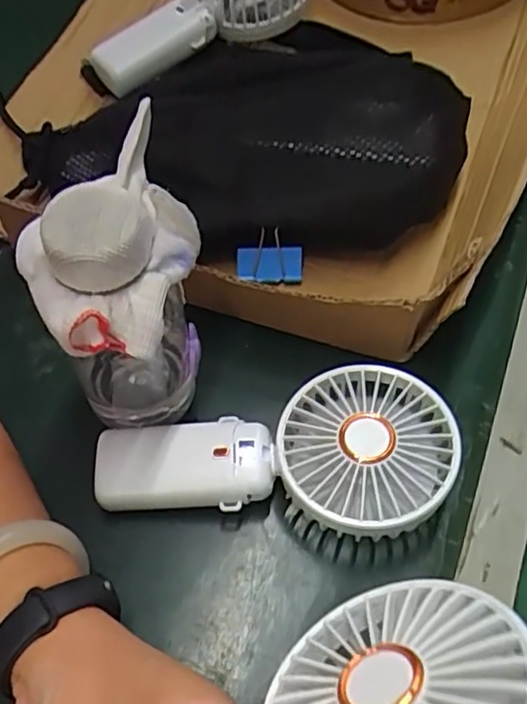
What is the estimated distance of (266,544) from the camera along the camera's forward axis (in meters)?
0.336

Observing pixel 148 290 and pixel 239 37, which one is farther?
pixel 239 37

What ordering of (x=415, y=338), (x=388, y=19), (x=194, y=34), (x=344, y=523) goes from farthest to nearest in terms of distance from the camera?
1. (x=388, y=19)
2. (x=194, y=34)
3. (x=415, y=338)
4. (x=344, y=523)

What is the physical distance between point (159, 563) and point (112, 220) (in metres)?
0.181

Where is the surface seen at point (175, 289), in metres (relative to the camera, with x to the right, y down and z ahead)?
(-0.044, -0.031, 0.323)

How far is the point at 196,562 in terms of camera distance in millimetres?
330

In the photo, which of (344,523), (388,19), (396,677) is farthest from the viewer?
(388,19)

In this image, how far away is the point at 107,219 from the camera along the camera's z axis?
0.256 meters

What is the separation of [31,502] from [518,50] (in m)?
0.528

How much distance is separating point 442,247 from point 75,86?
1.002 feet

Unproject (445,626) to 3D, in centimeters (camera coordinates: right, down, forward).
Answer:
(5.6, 8.5, 19.5)

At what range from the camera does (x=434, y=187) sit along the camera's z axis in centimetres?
41.3

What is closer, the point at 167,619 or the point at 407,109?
the point at 167,619

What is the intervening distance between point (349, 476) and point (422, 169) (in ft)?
0.647

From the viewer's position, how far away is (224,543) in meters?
0.337

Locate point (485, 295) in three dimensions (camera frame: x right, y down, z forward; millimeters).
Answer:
(138, -33, 422)

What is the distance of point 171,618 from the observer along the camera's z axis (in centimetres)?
31.4

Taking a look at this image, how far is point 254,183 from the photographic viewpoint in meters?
0.400

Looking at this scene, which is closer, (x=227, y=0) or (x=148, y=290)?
(x=148, y=290)

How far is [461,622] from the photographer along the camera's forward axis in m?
0.193

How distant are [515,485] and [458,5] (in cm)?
38.1

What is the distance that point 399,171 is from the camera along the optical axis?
413 mm

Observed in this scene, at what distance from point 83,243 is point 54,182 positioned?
214 mm
